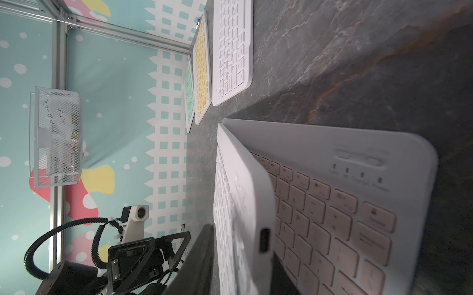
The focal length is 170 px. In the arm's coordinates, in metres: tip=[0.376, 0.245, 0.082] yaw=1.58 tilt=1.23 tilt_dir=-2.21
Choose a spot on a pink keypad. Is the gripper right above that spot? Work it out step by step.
Pink keypad: at (332, 216)
Spot straight below the gripper: (316, 223)
Gap right in the picture ≈ 0.013 m
Gap up in the picture ≈ 0.007 m
Picture right, in the arm's axes = (cos(yaw), sin(yaw)) = (cos(1.58), sin(1.58)) = (-0.009, 1.000)
Picture up, in the arm's axes = (-sin(yaw), cos(yaw)) = (-1.000, -0.009)
Move = gap right · picture right + gap up · picture up = 0.013 · (-0.009, 1.000) + 0.007 · (-1.000, -0.009) = (-0.007, 0.013) m
New position = tip + move = (0.376, 0.245) + (-0.007, 0.013) = (0.369, 0.258) m
Length of the move = √((-0.007)² + 0.013²) = 0.015 m
Lined up (within 0.02 m)? 0.015 < 0.02, so yes
